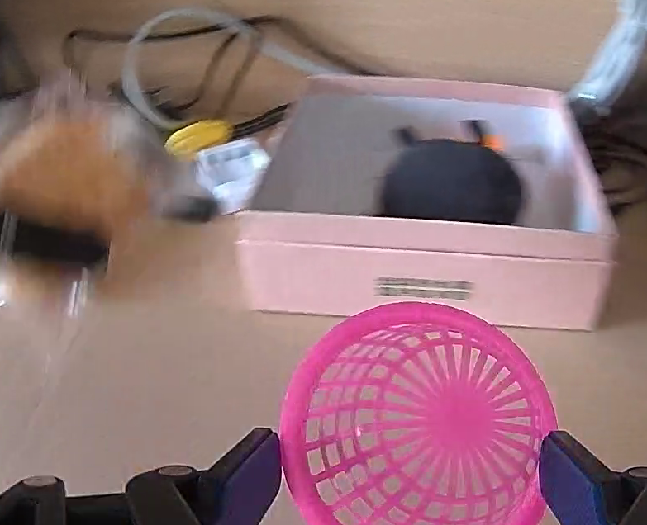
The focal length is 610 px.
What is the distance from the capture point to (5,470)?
274mm

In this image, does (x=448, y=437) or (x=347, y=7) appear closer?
(x=448, y=437)

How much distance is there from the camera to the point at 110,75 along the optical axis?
57.3cm

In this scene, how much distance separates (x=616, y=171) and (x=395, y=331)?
15.87 inches

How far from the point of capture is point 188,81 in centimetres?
55.4

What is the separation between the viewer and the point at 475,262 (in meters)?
0.310

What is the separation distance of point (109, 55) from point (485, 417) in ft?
1.803

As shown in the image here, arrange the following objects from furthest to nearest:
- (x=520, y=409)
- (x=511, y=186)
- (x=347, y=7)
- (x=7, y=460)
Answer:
(x=347, y=7) > (x=511, y=186) > (x=7, y=460) > (x=520, y=409)

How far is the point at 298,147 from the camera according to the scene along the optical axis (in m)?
0.432

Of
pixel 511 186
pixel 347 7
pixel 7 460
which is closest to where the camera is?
pixel 7 460

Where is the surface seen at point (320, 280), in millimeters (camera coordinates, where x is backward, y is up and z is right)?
(-337, -10, -2)

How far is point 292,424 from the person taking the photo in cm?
13.1

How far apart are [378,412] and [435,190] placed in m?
0.239

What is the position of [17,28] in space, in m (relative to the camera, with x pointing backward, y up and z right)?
(-0.562, 0.246, -0.327)

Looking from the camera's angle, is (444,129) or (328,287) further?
(444,129)

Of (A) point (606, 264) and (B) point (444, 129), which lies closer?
(A) point (606, 264)

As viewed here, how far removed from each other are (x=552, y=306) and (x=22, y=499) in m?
0.294

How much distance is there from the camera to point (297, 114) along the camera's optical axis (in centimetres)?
42.2

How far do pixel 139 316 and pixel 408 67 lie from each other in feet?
0.982

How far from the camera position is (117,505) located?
0.086 metres

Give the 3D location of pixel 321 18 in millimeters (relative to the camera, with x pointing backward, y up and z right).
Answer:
(-493, 204, -6)

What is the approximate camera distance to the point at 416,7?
467mm

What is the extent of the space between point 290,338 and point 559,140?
0.768 feet
